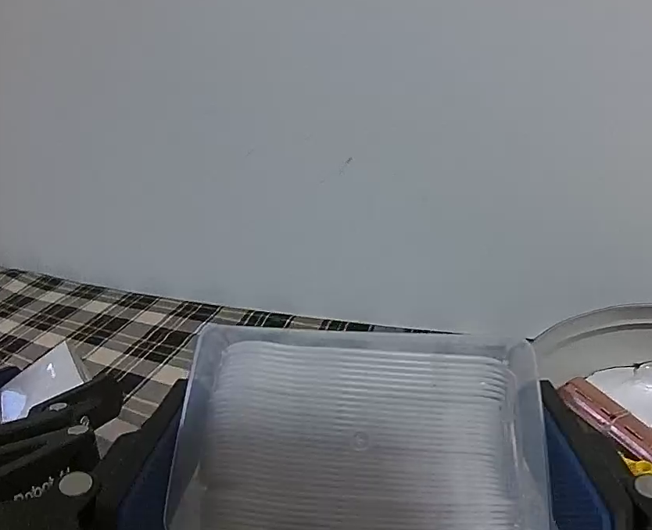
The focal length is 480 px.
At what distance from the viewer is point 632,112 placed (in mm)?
294

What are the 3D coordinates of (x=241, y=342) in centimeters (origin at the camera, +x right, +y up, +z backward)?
(-2.0, -1.8, -11.0)

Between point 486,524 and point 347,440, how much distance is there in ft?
0.11

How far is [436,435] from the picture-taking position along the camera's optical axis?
0.10 metres

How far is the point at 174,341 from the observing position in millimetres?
379

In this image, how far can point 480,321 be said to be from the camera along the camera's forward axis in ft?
1.27

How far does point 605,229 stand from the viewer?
1.086ft

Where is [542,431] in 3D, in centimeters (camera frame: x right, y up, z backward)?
(4.5, -3.5, -9.0)

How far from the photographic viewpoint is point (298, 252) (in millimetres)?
411

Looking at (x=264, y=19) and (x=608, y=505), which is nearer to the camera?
(x=608, y=505)

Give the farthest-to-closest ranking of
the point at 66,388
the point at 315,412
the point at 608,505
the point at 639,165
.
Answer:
1. the point at 639,165
2. the point at 66,388
3. the point at 315,412
4. the point at 608,505

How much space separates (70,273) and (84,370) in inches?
14.35

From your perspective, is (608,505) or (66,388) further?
(66,388)

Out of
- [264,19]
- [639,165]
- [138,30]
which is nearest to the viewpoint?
[639,165]

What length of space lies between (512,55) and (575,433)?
30.6 centimetres

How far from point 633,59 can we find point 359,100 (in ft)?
0.71

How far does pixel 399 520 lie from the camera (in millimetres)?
83

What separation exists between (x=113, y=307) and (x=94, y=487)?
15.73 inches

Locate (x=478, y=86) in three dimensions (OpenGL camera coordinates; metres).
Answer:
(0.112, 0.132, -0.325)

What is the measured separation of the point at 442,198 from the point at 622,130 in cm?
15.4

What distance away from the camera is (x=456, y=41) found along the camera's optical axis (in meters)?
0.32

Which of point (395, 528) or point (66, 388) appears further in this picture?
point (66, 388)

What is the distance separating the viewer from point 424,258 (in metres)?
0.38
